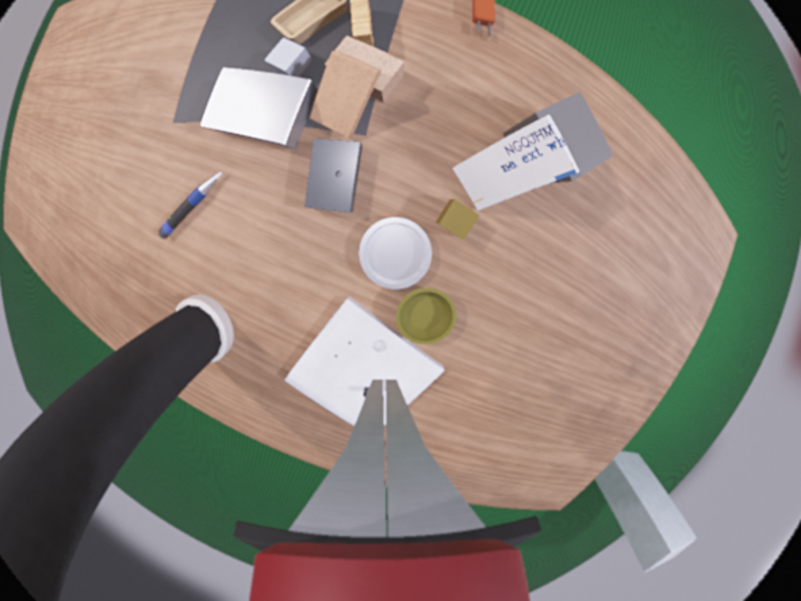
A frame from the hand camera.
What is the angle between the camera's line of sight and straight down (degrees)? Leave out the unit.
19
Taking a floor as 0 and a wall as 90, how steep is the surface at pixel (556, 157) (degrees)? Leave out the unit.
52
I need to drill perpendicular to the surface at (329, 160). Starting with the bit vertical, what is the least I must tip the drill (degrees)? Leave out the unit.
0
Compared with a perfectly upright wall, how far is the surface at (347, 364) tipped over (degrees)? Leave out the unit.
90
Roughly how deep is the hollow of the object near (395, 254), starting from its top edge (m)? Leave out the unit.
0.01
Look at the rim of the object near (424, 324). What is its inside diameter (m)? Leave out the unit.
0.06
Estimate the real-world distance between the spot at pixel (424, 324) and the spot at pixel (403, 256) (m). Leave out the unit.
0.08
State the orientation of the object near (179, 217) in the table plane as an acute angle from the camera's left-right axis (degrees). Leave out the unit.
31
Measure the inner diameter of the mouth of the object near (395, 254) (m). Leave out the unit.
0.06
